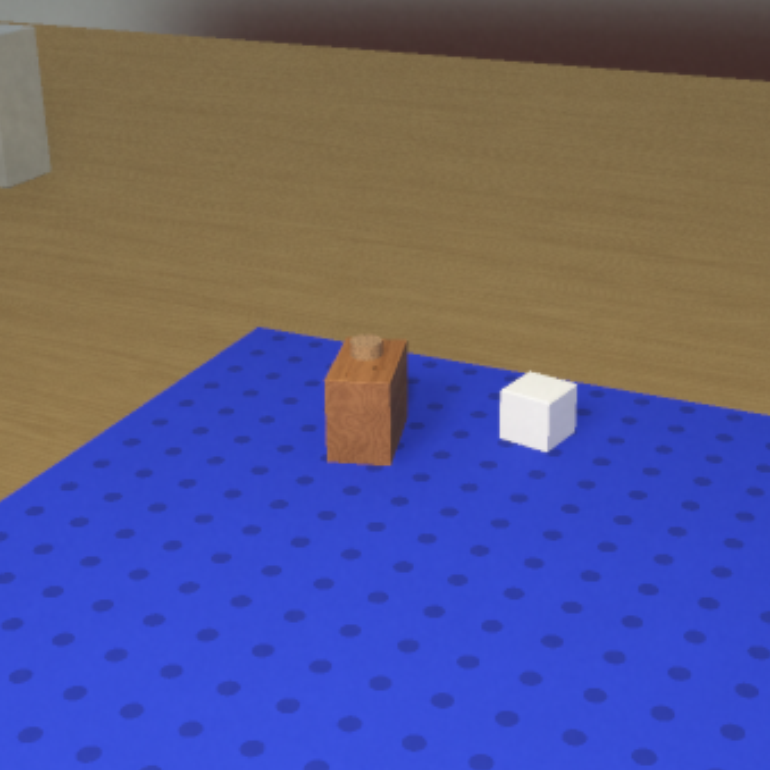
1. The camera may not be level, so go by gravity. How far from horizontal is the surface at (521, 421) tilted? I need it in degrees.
90°.
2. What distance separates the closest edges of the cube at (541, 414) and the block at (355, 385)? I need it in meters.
0.07 m.
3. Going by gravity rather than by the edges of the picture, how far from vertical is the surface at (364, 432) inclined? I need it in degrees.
0°.
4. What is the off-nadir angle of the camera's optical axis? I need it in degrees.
65°.
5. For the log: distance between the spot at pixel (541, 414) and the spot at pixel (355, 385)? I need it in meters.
0.13 m.
